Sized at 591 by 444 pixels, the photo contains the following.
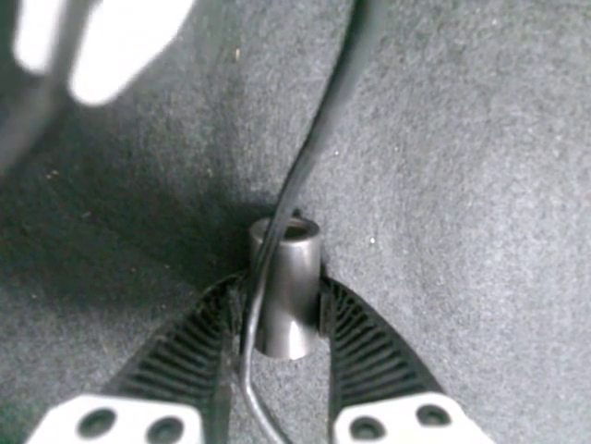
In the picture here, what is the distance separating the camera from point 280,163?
0.105 m

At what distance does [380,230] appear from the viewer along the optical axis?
11.1 cm

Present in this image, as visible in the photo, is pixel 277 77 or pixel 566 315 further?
pixel 566 315

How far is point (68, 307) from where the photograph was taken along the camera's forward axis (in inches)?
4.65

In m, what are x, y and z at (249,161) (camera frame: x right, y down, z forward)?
(-0.014, -0.015, 0.105)

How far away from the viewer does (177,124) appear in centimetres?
10.2

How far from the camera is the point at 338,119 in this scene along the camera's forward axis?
101mm

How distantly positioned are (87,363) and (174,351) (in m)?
0.053

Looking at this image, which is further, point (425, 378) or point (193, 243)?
point (193, 243)

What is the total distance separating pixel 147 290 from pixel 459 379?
96mm

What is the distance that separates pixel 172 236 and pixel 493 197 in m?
0.085

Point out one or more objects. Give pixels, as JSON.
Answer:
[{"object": "black cable", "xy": [323, 121]}]

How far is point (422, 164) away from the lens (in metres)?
0.105

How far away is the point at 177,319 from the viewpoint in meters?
0.097

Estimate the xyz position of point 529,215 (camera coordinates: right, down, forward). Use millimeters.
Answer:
(58, -2, 109)

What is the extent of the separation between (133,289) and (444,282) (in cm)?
8.7

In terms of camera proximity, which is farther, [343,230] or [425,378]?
[343,230]

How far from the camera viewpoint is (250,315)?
0.108m
